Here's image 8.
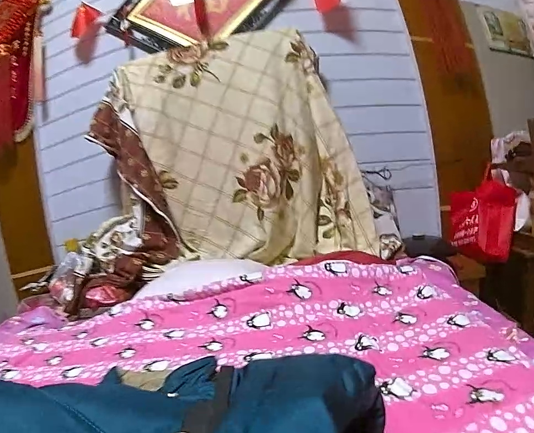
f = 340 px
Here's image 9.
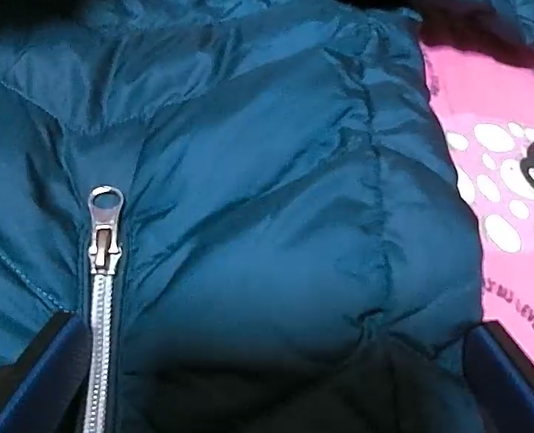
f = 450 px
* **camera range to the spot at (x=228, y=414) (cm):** 8.8
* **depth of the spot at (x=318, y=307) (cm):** 10.0
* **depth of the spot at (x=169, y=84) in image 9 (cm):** 14.6
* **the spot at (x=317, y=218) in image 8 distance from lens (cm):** 120.4
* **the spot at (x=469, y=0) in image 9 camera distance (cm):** 18.0
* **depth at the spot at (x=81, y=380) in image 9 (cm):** 9.8
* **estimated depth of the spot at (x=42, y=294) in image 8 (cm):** 109.6
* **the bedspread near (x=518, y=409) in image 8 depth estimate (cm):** 26.1
